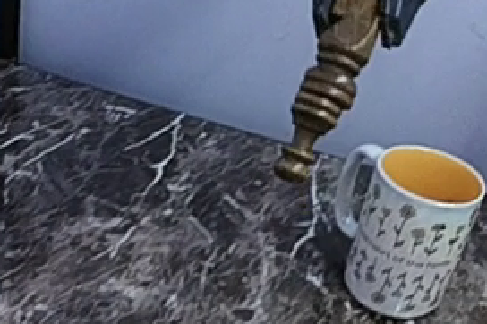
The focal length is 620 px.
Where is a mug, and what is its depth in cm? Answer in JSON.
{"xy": [409, 231], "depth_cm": 43.4}
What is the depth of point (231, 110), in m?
0.811
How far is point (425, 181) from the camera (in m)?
0.497
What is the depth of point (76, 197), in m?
0.541
